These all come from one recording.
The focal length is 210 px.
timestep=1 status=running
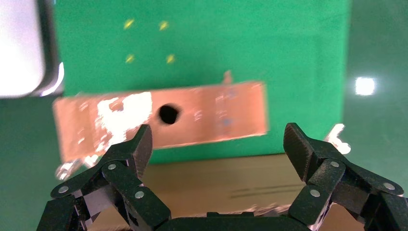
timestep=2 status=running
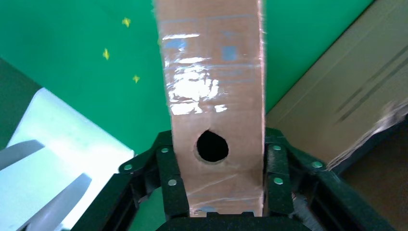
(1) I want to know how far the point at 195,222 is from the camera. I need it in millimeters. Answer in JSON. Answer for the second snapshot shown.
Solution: {"answer_mm": 73}
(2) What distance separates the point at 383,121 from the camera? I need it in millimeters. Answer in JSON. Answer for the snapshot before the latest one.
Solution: {"answer_mm": 388}
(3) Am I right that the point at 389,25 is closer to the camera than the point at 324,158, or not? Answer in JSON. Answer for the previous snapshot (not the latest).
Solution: {"answer": false}
